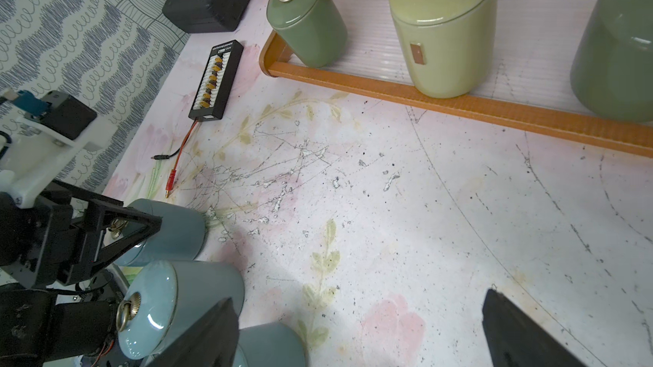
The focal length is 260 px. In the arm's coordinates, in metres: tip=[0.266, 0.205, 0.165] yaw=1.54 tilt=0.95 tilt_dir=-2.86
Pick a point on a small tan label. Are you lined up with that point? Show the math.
Small tan label: at (416, 48)
Going straight down, the gripper lands at: (429, 298)
Offset right in the image ≈ 0.024 m (as if seen from straight overhead; perspective puts the point's pixel left of the landing spot)
Offset up in the image ≈ 0.171 m
Image right, in the arm's axes = (cos(yaw), sin(yaw)) = (cos(1.54), sin(1.54)) = (0.031, 1.000)
Image up, in the arm's axes = (-sin(yaw), cos(yaw)) = (-1.000, 0.031)
Move = offset right · image right + offset up · image up = 0.024 · (0.031, 1.000) + 0.171 · (-1.000, 0.031) = (-0.170, 0.029) m
Goal = tip + move = (0.266, 0.205) + (-0.170, 0.029) = (0.096, 0.234) m
Length of the move = √((-0.170)² + 0.029²) = 0.172 m
Lined up (within 0.02 m)? 0.172 ≥ 0.02, so no
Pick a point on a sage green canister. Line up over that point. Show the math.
Sage green canister: at (304, 18)
Going straight down, the gripper lands at: (429, 298)
Offset right in the image ≈ -0.088 m
Offset up in the image ≈ 0.253 m
Image right, in the arm's axes = (cos(yaw), sin(yaw)) = (cos(1.54), sin(1.54)) = (0.031, 1.000)
Image up, in the arm's axes = (-sin(yaw), cos(yaw)) = (-1.000, 0.031)
Move = offset right · image right + offset up · image up = -0.088 · (0.031, 1.000) + 0.253 · (-1.000, 0.031) = (-0.256, -0.080) m
Goal = tip + move = (0.266, 0.205) + (-0.256, -0.080) = (0.010, 0.125) m
Length of the move = √((-0.256)² + (-0.080)²) = 0.268 m
Lined up to begin with (within 0.02 m)? 0.268 ≥ 0.02, so no
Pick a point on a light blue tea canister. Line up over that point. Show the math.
Light blue tea canister: at (177, 243)
Going straight down, the gripper lands at: (429, 298)
Offset right in the image ≈ -0.309 m
Offset up in the image ≈ 0.055 m
Image right, in the arm's axes = (cos(yaw), sin(yaw)) = (cos(1.54), sin(1.54)) = (0.031, 1.000)
Image up, in the arm's axes = (-sin(yaw), cos(yaw)) = (-1.000, 0.031)
Move = offset right · image right + offset up · image up = -0.309 · (0.031, 1.000) + 0.055 · (-1.000, 0.031) = (-0.065, -0.307) m
Goal = tip + move = (0.266, 0.205) + (-0.065, -0.307) = (0.201, -0.102) m
Length of the move = √((-0.065)² + (-0.307)²) = 0.314 m
Lined up to begin with (within 0.02 m)? 0.314 ≥ 0.02, so no
